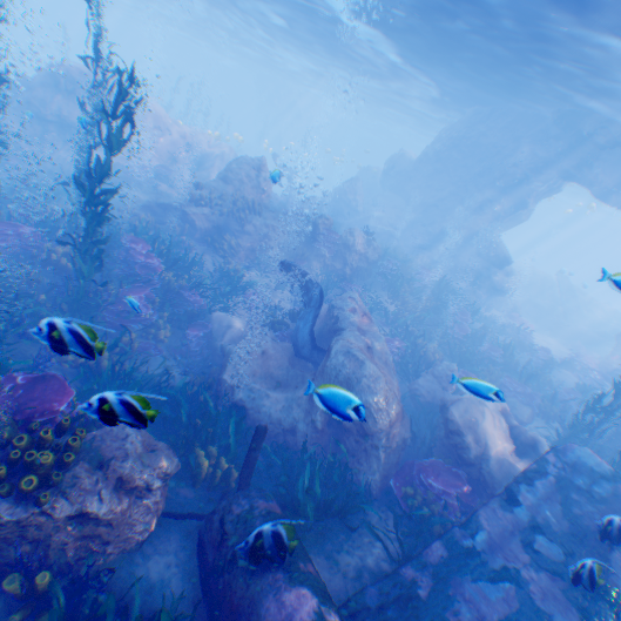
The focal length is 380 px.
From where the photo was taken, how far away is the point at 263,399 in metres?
9.21

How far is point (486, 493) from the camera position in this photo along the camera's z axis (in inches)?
326

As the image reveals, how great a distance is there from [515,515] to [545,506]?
597mm

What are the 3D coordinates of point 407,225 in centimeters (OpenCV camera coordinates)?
(760, -657, 2836)

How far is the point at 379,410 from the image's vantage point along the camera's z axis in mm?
8467

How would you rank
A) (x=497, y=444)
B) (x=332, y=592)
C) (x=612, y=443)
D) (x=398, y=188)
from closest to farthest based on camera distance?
(x=332, y=592), (x=497, y=444), (x=612, y=443), (x=398, y=188)

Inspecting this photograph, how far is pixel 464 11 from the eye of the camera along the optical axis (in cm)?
1379

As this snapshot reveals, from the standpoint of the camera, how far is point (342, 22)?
67.4 feet

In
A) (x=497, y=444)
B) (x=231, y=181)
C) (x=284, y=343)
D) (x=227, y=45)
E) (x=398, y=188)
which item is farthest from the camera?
(x=227, y=45)

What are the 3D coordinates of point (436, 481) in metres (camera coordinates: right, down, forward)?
(2.62, 3.53, 7.78)

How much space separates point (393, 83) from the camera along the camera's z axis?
95.4 feet

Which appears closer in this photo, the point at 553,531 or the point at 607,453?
the point at 553,531

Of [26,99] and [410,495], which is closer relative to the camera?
[410,495]

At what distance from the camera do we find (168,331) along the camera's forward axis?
449 inches

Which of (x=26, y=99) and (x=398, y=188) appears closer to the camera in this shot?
(x=26, y=99)

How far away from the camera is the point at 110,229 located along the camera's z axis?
13.7 m

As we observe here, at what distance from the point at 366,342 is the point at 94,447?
6851mm

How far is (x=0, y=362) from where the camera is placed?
6079mm

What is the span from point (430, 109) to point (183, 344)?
105 feet

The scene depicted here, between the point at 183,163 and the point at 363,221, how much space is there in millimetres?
13208

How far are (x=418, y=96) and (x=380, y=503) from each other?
3171 centimetres

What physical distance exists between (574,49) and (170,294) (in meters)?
17.2

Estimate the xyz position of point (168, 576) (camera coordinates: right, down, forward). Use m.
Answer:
(-1.96, 3.70, 5.55)
